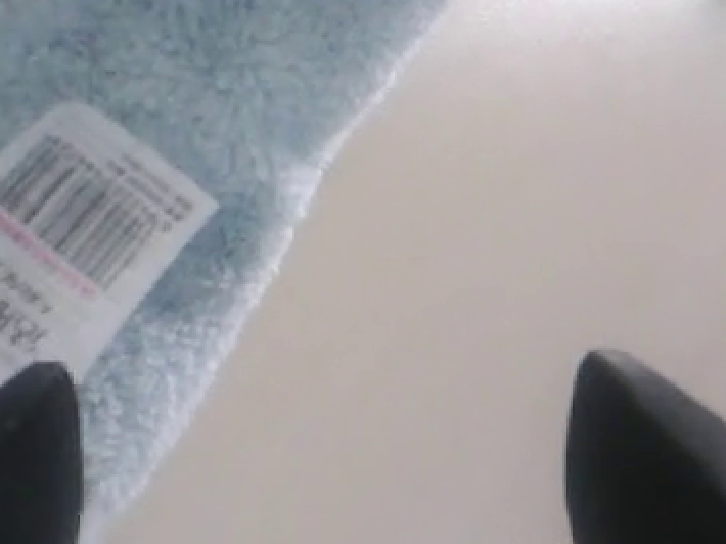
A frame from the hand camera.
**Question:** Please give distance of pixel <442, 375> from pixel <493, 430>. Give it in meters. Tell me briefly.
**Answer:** Pixel <442, 375> and pixel <493, 430> sit about 0.027 metres from each other.

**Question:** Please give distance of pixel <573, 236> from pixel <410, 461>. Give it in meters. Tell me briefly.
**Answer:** Pixel <573, 236> and pixel <410, 461> sit about 0.103 metres from each other.

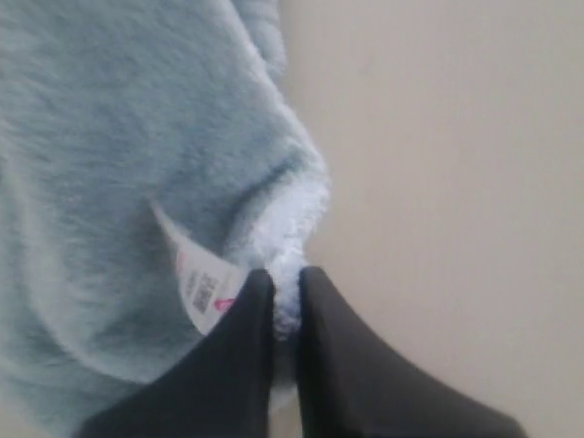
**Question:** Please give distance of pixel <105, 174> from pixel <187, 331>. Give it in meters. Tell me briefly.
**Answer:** Pixel <105, 174> and pixel <187, 331> sit about 0.059 metres from each other.

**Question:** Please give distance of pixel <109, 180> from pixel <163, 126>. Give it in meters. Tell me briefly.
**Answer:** Pixel <109, 180> and pixel <163, 126> sit about 0.025 metres from each other.

